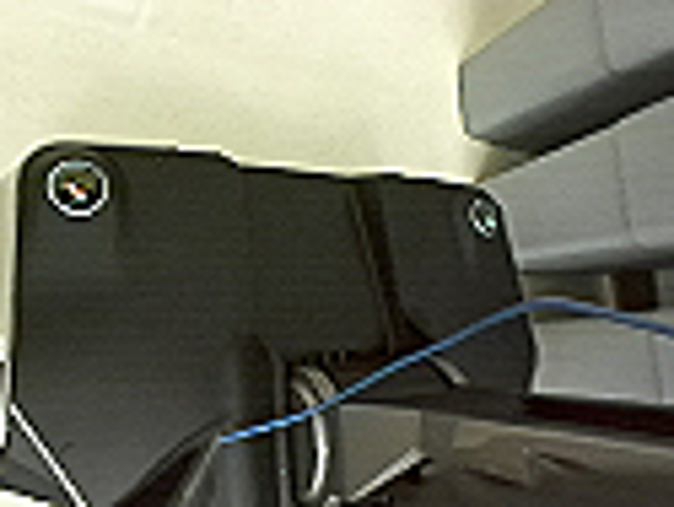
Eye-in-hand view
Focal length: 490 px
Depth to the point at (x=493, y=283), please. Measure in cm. 72.0
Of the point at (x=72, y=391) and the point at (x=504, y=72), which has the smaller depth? point at (x=72, y=391)
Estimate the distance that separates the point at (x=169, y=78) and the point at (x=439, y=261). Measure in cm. 55.1
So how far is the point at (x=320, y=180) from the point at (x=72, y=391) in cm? 39.4
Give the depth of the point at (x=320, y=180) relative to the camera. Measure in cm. 66.1
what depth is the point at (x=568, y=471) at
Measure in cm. 24.6
